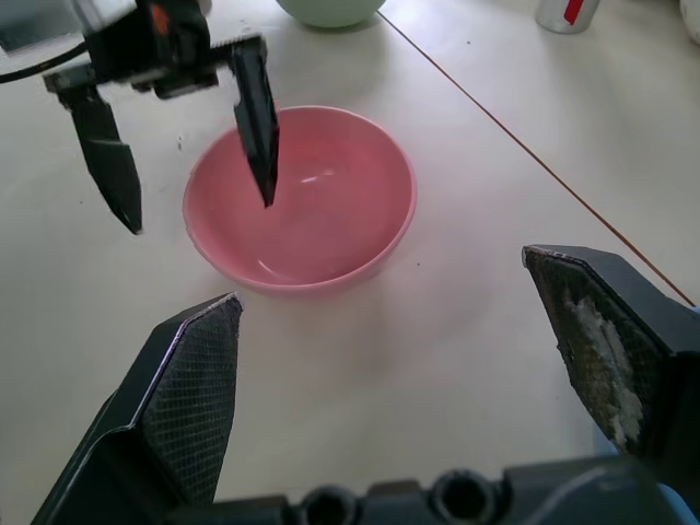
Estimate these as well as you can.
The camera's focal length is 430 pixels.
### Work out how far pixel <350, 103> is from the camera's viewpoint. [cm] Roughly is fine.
Approx. 35 cm

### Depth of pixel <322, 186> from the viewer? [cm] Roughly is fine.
Approx. 29 cm

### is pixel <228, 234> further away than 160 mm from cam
Yes

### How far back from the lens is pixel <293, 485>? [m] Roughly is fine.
Approx. 0.20 m

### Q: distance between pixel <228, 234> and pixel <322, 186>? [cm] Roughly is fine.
Approx. 7 cm

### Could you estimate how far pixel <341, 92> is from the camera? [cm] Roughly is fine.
Approx. 35 cm

